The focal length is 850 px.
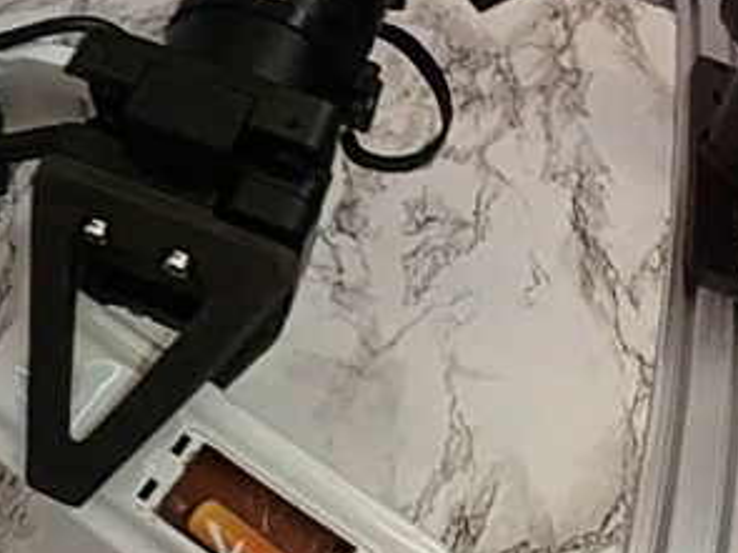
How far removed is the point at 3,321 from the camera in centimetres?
34.6

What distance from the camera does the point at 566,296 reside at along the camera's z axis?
15.68 inches

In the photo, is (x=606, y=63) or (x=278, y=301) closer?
(x=278, y=301)

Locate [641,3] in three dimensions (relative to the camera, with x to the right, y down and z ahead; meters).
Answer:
(0.204, -0.197, 0.580)

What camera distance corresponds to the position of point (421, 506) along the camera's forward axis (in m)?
0.323

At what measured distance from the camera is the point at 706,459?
354 millimetres

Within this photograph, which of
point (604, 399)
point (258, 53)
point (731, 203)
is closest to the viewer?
point (258, 53)

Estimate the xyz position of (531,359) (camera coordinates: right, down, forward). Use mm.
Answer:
(73, 36, 373)

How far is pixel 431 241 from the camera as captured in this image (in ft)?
1.338

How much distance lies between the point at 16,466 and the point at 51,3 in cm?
39.3

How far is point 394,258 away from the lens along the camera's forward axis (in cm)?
39.8

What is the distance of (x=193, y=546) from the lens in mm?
191

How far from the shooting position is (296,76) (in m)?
0.216

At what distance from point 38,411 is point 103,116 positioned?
0.238 ft

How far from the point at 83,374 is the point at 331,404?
16.0 centimetres

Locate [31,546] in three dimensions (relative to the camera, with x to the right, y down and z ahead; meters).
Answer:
(-0.125, 0.102, 0.288)

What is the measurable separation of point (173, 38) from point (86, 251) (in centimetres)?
6.7

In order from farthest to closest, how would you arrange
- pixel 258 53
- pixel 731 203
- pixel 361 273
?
pixel 731 203 > pixel 361 273 > pixel 258 53

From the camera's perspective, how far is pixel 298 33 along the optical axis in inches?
8.59

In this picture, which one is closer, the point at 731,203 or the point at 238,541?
the point at 238,541

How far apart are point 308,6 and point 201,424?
11.4 centimetres

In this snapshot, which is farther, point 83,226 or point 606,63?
point 606,63

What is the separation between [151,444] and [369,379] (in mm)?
169
